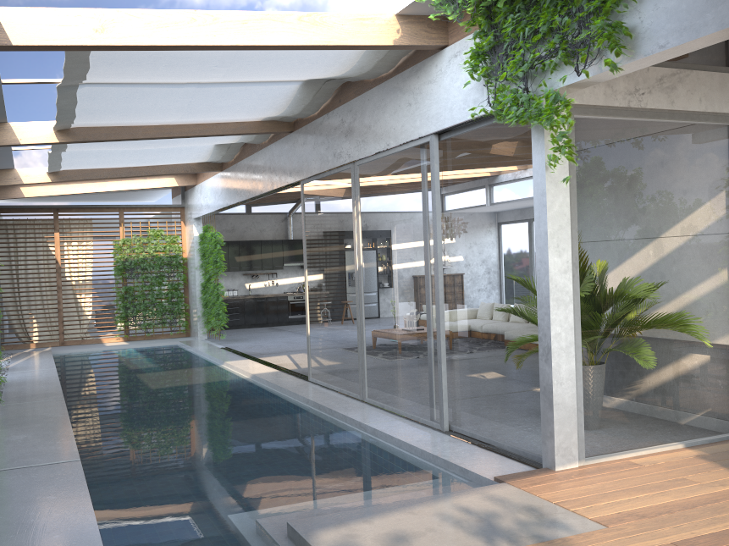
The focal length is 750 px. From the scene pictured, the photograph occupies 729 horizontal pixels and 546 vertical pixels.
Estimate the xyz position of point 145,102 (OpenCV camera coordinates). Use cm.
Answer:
(-242, -188, 826)

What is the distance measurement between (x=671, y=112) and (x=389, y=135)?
2771 mm

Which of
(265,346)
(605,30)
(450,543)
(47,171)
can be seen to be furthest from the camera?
(265,346)

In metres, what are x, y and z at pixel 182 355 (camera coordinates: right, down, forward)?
(-3.53, 1.59, 14.48)

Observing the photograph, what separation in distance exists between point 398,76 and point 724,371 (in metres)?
3.98

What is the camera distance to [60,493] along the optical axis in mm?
5337

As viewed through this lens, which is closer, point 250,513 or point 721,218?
point 250,513

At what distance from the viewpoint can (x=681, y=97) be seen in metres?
5.93

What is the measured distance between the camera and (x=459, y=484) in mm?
5475

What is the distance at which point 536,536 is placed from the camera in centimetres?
418

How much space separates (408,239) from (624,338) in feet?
7.86

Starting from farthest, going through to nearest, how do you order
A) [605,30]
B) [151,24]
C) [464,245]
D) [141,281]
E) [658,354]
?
[141,281]
[464,245]
[658,354]
[151,24]
[605,30]

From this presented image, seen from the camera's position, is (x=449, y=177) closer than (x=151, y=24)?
No

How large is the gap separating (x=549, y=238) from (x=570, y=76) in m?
1.12

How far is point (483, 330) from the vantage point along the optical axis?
6.39 meters

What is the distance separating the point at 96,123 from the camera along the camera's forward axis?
9.11 m

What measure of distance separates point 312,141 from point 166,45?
4.20 metres

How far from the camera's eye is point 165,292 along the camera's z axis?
17.5 metres

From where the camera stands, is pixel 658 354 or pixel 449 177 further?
pixel 449 177

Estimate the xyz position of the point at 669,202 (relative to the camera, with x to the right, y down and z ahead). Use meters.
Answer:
(2.40, -0.55, 5.95)

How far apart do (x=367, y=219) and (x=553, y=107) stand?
11.4 ft

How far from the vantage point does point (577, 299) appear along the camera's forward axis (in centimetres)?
553

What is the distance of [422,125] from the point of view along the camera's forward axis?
700cm
